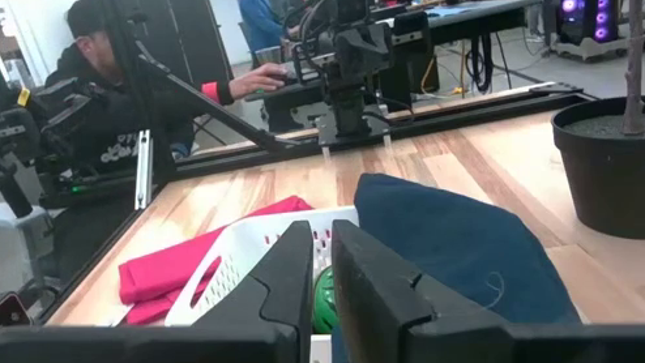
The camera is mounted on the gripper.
my fingertips and the black pot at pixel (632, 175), less than 20 centimetres apart? True or false?

False

